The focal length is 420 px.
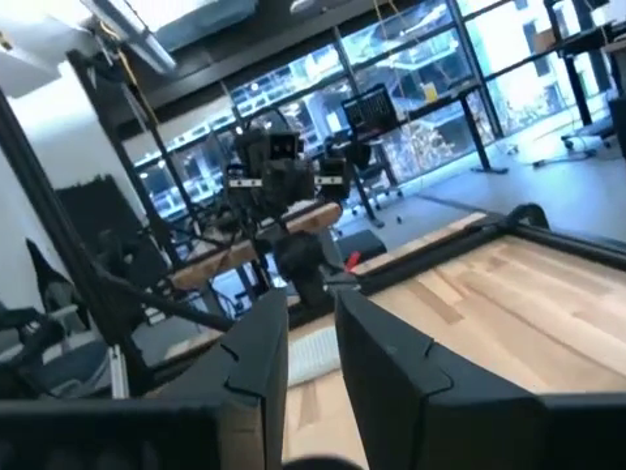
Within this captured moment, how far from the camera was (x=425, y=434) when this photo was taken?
2.49 inches

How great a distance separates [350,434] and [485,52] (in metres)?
4.976

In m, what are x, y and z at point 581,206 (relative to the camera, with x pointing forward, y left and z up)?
(2.960, -1.787, 0.188)

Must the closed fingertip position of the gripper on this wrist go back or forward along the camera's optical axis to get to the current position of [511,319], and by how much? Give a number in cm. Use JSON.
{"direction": "forward", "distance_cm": 43.5}

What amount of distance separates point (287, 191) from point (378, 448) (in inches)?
20.55

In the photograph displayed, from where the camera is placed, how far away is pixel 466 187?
14.857 feet

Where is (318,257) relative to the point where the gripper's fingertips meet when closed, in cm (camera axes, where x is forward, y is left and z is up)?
(66.3, -0.7, -2.3)

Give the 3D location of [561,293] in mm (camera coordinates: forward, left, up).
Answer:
(553, -310, -73)

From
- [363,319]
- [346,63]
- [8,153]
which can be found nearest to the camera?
[363,319]

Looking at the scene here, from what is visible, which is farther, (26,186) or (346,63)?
(346,63)

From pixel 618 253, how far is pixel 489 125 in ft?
15.168

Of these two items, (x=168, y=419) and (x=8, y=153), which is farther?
(x=8, y=153)

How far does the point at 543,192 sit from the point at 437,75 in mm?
1906

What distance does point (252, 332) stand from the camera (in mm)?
78

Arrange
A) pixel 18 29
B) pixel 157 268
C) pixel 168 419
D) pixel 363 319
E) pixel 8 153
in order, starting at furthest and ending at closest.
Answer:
pixel 18 29, pixel 157 268, pixel 8 153, pixel 363 319, pixel 168 419

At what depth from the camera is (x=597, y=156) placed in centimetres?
377.0

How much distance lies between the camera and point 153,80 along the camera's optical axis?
15.651ft

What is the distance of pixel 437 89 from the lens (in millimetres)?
4729

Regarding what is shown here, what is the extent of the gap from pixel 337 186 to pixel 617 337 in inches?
15.06

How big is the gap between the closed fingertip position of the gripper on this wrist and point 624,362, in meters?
0.426

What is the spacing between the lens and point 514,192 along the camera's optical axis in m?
3.734

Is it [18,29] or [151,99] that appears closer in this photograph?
[18,29]

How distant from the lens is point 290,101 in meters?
4.803

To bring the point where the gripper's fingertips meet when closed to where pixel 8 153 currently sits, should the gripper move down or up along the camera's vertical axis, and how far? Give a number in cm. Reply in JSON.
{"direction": "up", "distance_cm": 15.5}

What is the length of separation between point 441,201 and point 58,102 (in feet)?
13.407

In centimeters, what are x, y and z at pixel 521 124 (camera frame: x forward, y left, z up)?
(470.9, -222.5, 118.5)

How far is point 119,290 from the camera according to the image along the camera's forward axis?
29.44 inches
